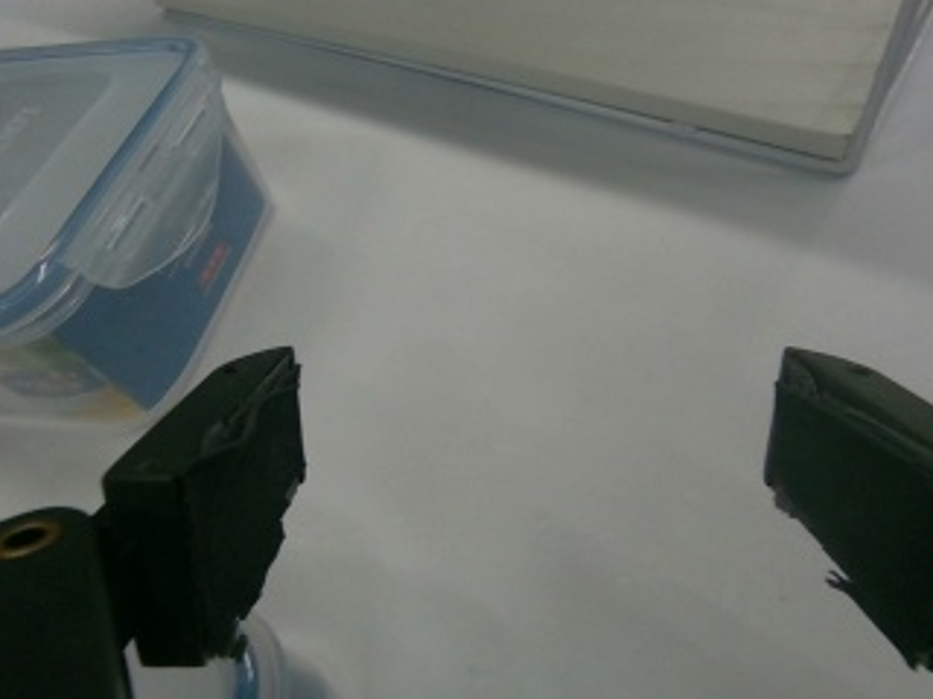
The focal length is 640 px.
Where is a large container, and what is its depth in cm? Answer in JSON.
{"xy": [65, 208], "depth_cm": 16.6}
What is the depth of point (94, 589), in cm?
5.7
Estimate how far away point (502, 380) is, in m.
0.19
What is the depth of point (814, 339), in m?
0.18
